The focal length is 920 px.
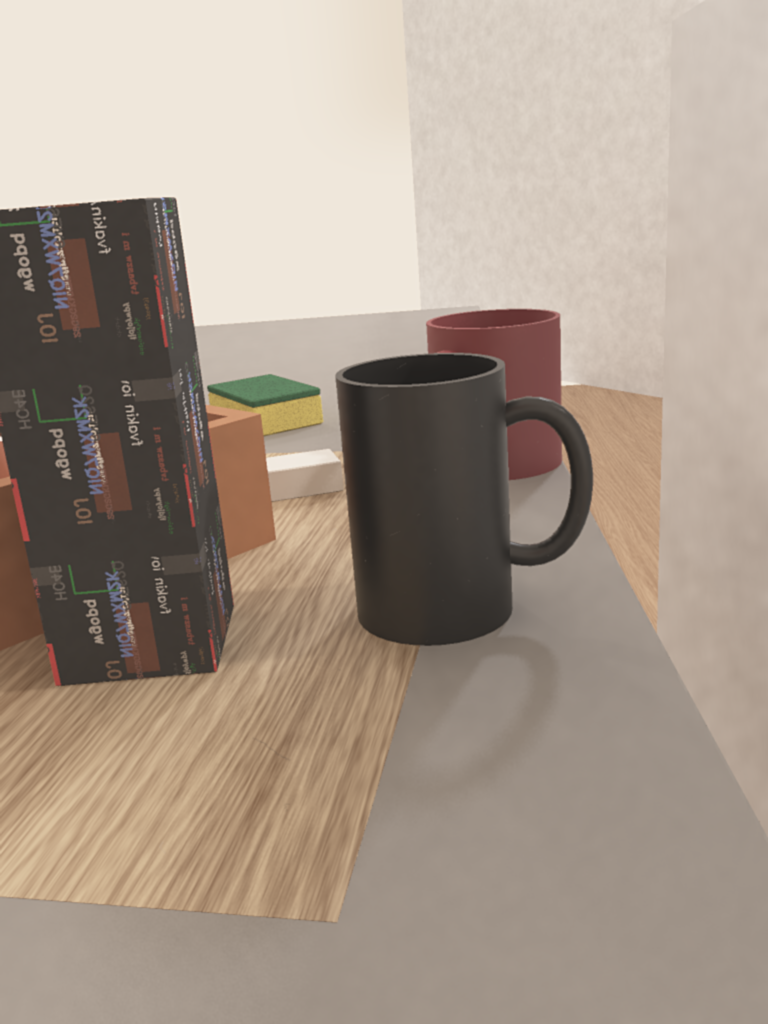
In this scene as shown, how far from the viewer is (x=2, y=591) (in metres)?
0.423

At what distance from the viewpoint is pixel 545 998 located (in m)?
0.224

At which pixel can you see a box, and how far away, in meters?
(304,475), 0.605 meters

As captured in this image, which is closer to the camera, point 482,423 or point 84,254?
point 84,254

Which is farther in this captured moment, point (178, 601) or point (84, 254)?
point (178, 601)

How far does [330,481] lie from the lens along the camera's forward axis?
0.611 metres

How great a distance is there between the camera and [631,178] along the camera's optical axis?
439.8cm

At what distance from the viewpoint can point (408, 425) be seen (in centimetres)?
36.8

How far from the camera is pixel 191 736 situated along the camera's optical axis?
1.136 feet

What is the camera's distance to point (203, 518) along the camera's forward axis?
389 mm

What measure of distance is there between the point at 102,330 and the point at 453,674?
0.626 feet

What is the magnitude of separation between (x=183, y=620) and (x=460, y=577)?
11.7 centimetres

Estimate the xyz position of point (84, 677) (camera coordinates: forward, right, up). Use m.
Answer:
(0.389, -0.126, -0.070)

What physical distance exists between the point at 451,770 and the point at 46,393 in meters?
0.204

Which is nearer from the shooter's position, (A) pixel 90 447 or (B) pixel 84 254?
(B) pixel 84 254

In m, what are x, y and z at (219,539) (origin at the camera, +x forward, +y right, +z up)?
(0.426, -0.076, -0.013)

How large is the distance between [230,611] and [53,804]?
0.468 feet

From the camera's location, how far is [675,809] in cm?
28.7
